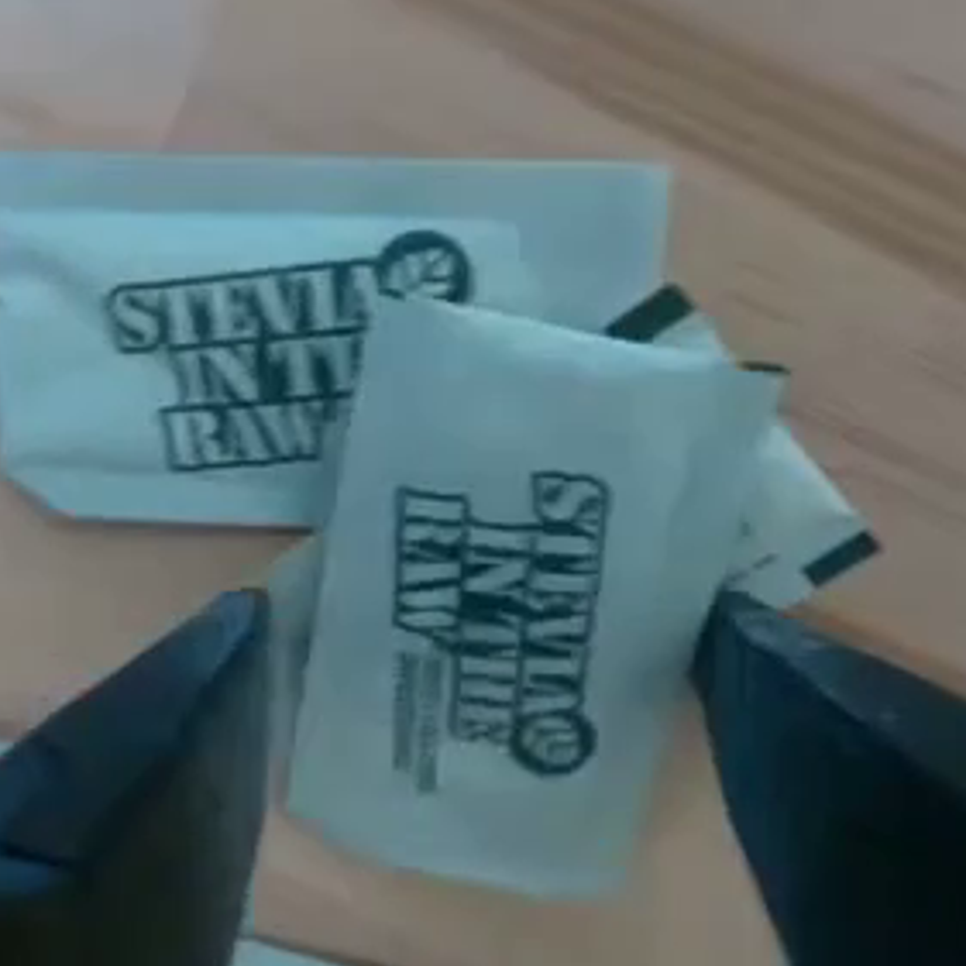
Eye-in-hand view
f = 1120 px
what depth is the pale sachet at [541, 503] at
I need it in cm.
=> 9.8
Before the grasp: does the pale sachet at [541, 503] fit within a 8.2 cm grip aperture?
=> Yep
